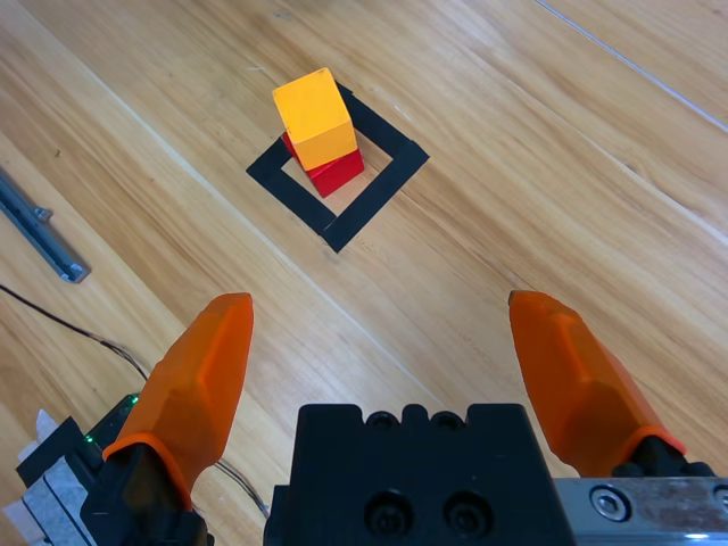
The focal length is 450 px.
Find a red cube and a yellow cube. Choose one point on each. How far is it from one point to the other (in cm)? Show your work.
Red cube: at (332, 175), depth ≈ 31.9 cm
Yellow cube: at (314, 114), depth ≈ 26.9 cm
Offset in the image plane ≈ 2.6 cm
Depth offset = 31.9 − 26.9 = 5.0 cm
Distance = √(offset in the image plane² + depth offset²) = √(2.6² + 5.0²) = 5.6 cm
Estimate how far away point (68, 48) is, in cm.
39.2
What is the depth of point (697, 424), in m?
0.292
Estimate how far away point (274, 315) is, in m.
0.333
